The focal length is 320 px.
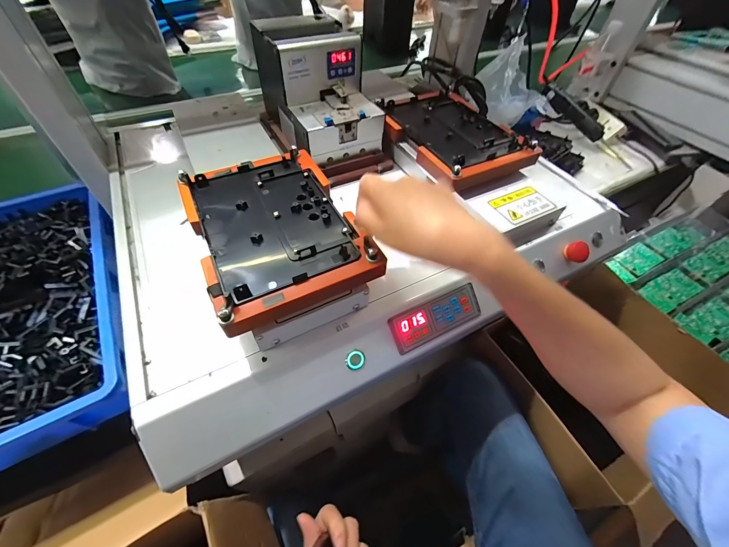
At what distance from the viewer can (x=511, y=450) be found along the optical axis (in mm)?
508

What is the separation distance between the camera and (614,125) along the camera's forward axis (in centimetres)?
81.9

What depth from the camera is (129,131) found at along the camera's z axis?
21.54 inches

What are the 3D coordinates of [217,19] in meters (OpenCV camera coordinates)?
(-0.643, -1.115, 1.379)

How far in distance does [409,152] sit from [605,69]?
79.0 cm

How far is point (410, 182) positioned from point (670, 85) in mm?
995

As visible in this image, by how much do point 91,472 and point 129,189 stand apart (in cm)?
45.5

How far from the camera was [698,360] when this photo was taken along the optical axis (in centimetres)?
49.3

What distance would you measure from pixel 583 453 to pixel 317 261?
0.512m

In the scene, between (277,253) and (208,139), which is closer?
(277,253)

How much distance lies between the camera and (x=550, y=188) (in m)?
0.505

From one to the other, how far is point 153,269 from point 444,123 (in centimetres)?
44.7

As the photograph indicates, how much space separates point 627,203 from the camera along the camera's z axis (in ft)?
2.705

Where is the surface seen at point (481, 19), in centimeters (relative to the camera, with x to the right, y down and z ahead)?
(20.9, -45.3, 56.1)

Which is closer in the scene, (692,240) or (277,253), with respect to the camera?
(277,253)

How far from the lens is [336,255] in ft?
1.011

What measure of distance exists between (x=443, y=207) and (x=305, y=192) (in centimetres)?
17.9

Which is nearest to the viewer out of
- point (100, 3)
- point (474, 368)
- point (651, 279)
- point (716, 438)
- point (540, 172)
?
point (716, 438)

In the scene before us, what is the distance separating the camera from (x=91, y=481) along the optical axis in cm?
48.4

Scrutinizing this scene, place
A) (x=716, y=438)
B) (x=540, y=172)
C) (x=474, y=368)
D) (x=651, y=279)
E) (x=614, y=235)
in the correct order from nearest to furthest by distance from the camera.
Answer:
(x=716, y=438) < (x=614, y=235) < (x=540, y=172) < (x=474, y=368) < (x=651, y=279)

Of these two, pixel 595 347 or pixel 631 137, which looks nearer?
pixel 595 347

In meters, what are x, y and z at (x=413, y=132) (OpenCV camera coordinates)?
(0.070, -0.203, 0.452)

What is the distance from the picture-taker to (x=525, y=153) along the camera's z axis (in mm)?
447
